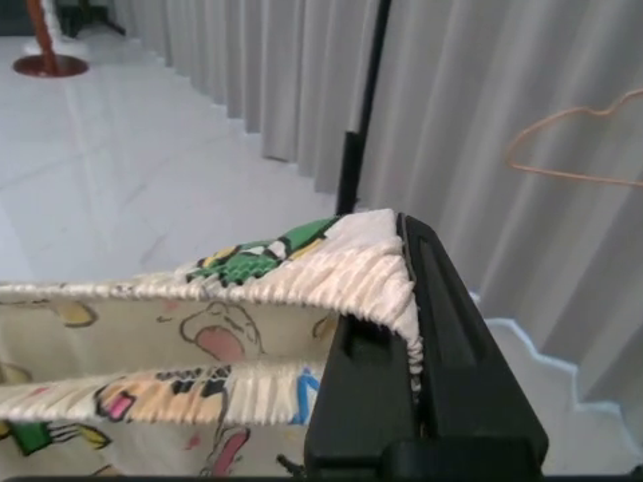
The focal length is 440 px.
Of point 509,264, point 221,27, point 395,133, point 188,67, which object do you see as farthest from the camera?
point 188,67

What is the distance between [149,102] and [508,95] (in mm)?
2078

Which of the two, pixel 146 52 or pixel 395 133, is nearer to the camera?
pixel 395 133

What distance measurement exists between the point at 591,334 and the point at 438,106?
0.863m

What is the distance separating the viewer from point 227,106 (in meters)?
2.557

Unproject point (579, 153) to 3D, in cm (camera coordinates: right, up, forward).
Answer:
(69.1, 23.6, 109.3)

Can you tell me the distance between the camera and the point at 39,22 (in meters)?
2.670

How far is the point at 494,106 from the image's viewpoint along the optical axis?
124.7 cm

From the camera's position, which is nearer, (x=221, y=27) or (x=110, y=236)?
(x=110, y=236)

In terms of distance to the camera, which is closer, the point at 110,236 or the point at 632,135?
the point at 632,135

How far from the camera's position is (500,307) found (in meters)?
1.461

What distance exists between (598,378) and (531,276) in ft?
1.166

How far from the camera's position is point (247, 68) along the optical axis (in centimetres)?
222.6

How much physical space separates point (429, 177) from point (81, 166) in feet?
4.983

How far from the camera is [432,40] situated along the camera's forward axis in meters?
1.363

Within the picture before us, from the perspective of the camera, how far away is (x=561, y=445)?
1153mm

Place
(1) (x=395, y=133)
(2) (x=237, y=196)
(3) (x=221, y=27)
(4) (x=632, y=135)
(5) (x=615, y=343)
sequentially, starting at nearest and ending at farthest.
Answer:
(4) (x=632, y=135) < (5) (x=615, y=343) < (1) (x=395, y=133) < (2) (x=237, y=196) < (3) (x=221, y=27)

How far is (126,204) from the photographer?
181.9 centimetres

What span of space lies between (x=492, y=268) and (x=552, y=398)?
446 millimetres

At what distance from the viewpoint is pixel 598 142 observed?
1047mm

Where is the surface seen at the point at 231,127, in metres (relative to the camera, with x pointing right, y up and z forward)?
(-0.498, 0.631, 2.450)

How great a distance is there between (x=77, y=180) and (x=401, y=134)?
1.369m

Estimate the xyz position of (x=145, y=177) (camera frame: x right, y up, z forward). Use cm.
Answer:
(-77.5, 28.3, 197.9)
